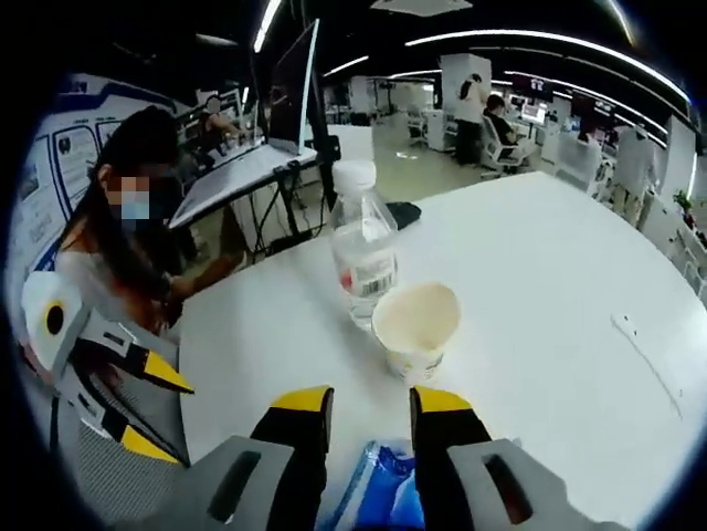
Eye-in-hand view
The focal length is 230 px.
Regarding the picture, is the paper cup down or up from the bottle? down
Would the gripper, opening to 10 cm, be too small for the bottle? no
